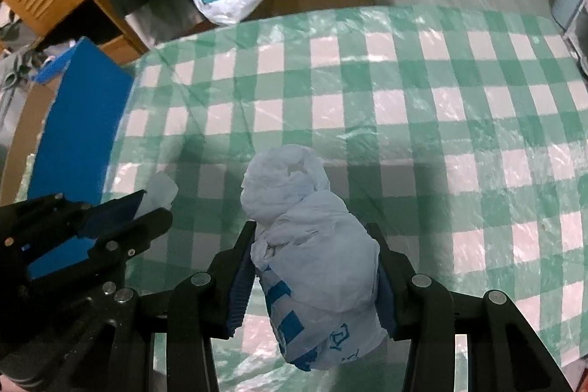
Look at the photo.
(1) Camera-to-green-checked cloth located at <452, 128> range (mm)? Number only.
Solution: 223
(2) how far between the green-checked cloth located at <452, 128> and the plastic bag located at <313, 257>
Use mm. Number only.
Solution: 202
(3) The plastic bag located at <313, 257>: how wide (mm)? Number only.
Solution: 42
(4) Tell me how far into the scene the plastic bag located at <313, 257> sits, measured from the camera. Use mm. Number only.
Solution: 83
